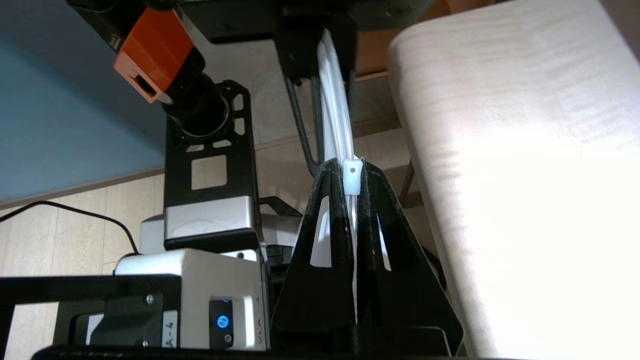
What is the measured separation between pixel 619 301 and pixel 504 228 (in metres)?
0.091

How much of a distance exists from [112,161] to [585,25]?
4.211 feet

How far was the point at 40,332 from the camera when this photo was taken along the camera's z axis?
110.6 centimetres

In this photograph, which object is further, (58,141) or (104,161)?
(104,161)

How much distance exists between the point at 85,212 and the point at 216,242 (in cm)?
106.5

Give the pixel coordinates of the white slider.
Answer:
(352, 178)

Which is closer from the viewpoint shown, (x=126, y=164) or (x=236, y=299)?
(x=236, y=299)

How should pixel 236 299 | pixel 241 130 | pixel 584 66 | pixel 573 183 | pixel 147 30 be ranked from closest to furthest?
pixel 573 183
pixel 584 66
pixel 147 30
pixel 236 299
pixel 241 130

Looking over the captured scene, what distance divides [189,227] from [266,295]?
15.8 cm

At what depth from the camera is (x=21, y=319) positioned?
1.138 metres

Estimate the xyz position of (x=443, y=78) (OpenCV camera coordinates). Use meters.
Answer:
(0.123, -0.102, 0.324)

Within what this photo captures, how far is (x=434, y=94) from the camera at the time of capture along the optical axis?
12.69 inches

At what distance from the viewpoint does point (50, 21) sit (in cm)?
66.9

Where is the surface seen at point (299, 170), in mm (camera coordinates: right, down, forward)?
(-81, -35, 1182)

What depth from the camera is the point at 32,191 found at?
1236 mm

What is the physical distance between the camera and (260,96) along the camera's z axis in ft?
4.405

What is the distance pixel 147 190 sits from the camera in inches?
48.51

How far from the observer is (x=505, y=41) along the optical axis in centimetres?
32.6
